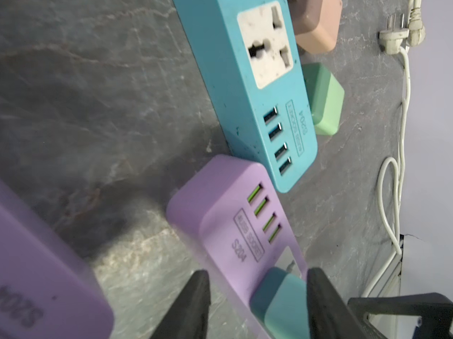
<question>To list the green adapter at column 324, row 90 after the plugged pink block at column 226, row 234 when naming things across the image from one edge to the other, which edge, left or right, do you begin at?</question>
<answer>Left.</answer>
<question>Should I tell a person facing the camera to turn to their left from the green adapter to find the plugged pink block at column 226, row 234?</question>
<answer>No.</answer>
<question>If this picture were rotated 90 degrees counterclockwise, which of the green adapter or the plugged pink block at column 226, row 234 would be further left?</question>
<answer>The green adapter.</answer>
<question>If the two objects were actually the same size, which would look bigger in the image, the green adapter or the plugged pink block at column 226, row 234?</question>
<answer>The plugged pink block.</answer>
